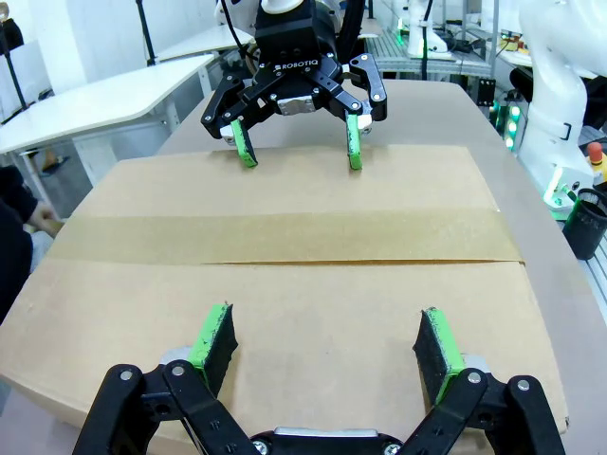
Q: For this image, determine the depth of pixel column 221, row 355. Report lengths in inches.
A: 4.8
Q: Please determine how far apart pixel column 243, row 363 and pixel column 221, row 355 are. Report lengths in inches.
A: 1.1
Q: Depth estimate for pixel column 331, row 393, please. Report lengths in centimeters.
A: 12.9
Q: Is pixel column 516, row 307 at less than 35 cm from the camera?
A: yep
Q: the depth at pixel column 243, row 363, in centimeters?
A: 14.6
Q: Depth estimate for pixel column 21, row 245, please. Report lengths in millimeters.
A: 423
